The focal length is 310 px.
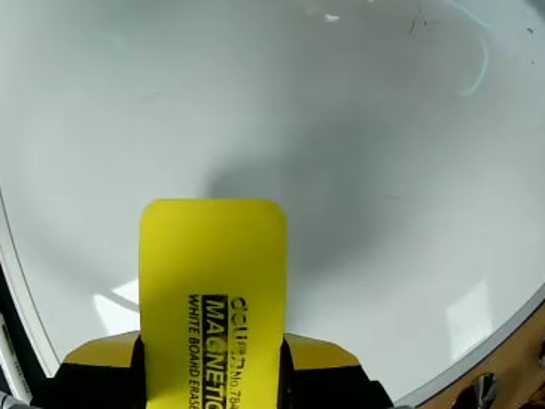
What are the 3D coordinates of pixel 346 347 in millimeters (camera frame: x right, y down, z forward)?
(51, 90, 184)

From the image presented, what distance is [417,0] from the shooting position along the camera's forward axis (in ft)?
0.68

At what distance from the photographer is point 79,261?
0.16m

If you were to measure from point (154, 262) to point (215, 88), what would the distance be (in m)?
0.12

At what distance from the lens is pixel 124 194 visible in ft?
0.55

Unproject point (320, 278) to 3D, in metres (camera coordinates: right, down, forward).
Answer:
(0.030, 0.044, 0.182)

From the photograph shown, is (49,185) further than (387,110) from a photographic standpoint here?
No

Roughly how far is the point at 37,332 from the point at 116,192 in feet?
0.38

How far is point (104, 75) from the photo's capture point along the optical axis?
0.17 m

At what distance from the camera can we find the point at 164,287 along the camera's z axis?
9.0 cm

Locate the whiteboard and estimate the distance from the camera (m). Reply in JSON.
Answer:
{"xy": [323, 63], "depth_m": 0.189}

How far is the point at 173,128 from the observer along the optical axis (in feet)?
0.57

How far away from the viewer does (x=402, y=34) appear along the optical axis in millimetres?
200

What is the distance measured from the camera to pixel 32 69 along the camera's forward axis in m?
0.16

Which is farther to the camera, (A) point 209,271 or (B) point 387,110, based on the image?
(B) point 387,110

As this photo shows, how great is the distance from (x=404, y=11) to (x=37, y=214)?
30.9 cm
